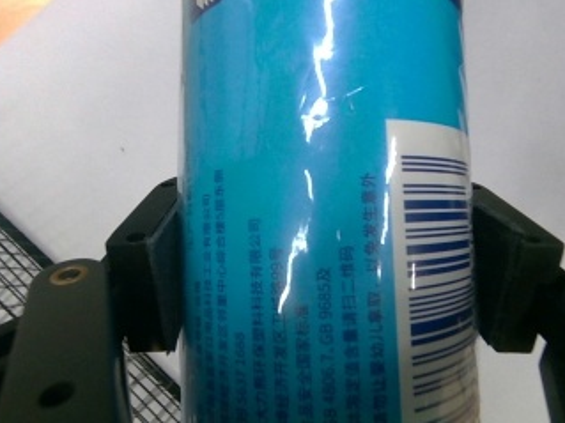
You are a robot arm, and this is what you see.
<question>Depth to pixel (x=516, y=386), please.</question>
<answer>~24.0 centimeters</answer>
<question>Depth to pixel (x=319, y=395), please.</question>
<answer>~6.4 centimeters</answer>
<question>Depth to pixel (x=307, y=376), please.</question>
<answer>~6.4 centimeters</answer>
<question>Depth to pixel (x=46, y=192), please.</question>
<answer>~26.7 centimeters</answer>
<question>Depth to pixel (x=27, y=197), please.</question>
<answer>~26.6 centimeters</answer>
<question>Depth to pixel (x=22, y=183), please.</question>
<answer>~26.8 centimeters</answer>
